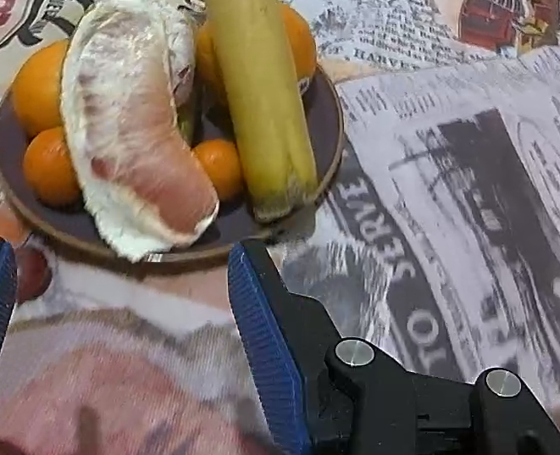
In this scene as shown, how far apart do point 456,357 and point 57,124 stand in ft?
0.728

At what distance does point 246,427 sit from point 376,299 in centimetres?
7.9

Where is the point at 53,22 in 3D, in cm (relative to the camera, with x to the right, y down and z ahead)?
(-16.5, -15.2, 34.2)

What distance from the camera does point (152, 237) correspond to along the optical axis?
0.225 m

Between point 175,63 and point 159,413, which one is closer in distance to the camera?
point 159,413

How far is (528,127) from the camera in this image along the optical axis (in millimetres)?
319

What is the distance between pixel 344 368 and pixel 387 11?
0.364 m

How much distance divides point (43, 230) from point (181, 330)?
0.079 m

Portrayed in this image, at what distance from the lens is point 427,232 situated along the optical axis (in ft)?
0.847

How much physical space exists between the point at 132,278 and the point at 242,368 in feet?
0.217

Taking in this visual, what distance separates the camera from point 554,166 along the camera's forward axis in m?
0.307

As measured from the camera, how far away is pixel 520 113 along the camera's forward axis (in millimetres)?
323

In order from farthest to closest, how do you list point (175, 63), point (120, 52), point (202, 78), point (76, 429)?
point (202, 78) > point (175, 63) > point (120, 52) > point (76, 429)

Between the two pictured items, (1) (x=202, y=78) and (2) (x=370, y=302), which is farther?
(1) (x=202, y=78)

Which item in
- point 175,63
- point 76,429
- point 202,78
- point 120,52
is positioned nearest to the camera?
point 76,429

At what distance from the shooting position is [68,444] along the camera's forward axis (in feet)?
0.582

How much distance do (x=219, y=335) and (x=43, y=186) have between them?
10.6 cm

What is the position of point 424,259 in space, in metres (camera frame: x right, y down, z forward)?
(0.070, 0.017, 0.247)

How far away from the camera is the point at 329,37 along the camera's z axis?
0.369 m

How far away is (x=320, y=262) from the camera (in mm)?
242

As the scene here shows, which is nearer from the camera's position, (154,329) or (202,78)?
(154,329)

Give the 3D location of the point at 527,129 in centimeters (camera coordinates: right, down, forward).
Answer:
(16.8, -5.4, 31.8)

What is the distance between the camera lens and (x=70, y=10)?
0.364 metres
